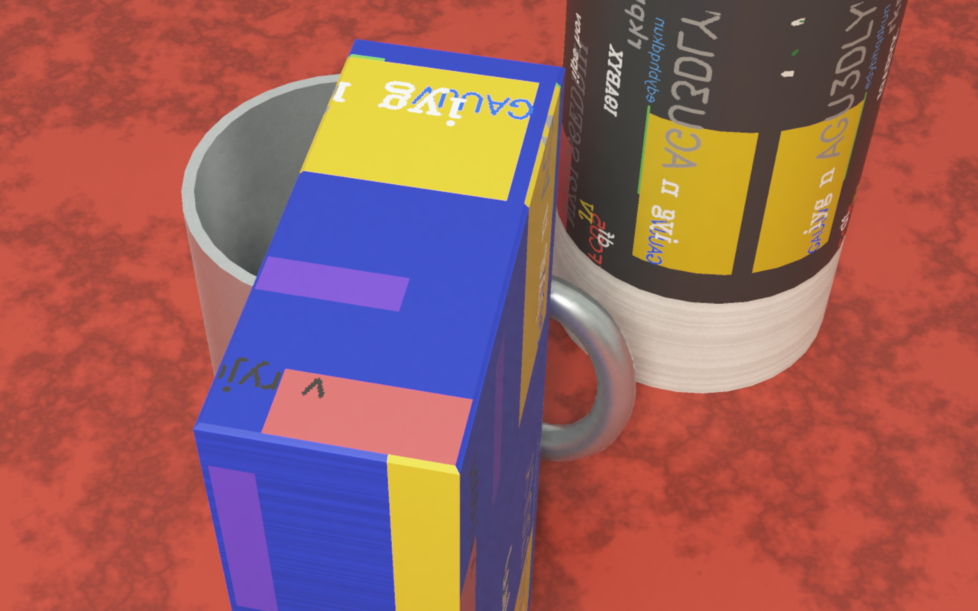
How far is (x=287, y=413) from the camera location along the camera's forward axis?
21.8cm

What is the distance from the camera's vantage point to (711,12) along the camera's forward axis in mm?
356

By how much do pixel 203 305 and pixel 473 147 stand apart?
14.5cm

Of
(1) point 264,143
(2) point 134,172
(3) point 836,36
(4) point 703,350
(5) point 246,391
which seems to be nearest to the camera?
(5) point 246,391

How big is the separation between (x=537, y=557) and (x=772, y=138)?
13.0 cm

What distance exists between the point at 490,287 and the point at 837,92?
175 mm

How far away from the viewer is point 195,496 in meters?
0.430

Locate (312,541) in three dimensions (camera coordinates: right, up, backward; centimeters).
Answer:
(-2.7, -3.6, -23.2)

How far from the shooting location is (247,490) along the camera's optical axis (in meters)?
0.226

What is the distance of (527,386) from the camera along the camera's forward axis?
29.6 centimetres

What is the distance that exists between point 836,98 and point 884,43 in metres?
0.018

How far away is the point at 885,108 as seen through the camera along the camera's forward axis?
21.55 inches

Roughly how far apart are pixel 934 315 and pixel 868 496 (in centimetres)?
7.7

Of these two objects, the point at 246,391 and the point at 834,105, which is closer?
the point at 246,391

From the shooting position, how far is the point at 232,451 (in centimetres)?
21.9

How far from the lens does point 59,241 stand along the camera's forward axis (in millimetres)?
496

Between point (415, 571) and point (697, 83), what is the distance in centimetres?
17.9

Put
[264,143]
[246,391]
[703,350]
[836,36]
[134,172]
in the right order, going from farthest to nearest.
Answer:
[134,172]
[703,350]
[264,143]
[836,36]
[246,391]

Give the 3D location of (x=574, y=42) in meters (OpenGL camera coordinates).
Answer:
(0.022, 0.069, -0.400)

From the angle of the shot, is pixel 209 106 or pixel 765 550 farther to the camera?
pixel 209 106

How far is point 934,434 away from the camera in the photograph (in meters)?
0.448

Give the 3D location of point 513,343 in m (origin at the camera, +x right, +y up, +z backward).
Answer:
(0.004, -0.006, -0.257)

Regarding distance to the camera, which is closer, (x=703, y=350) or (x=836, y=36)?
(x=836, y=36)
